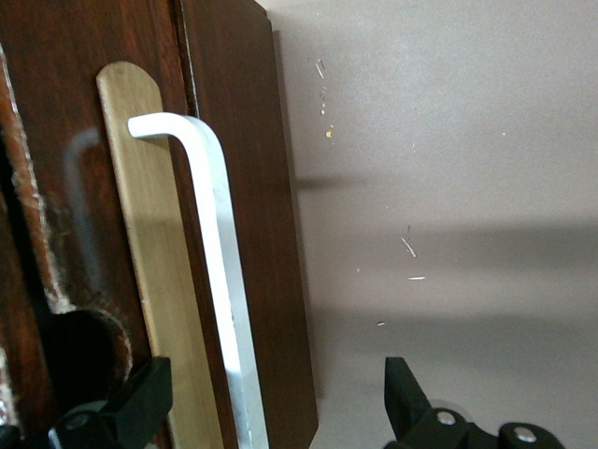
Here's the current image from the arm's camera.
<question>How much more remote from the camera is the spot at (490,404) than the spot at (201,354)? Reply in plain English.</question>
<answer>Approximately 10.5 centimeters.</answer>
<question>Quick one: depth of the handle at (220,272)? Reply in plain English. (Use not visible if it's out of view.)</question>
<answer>It's 13.1 centimeters away.</answer>
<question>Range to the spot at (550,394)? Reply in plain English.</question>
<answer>Maybe 24.8 centimeters.</answer>
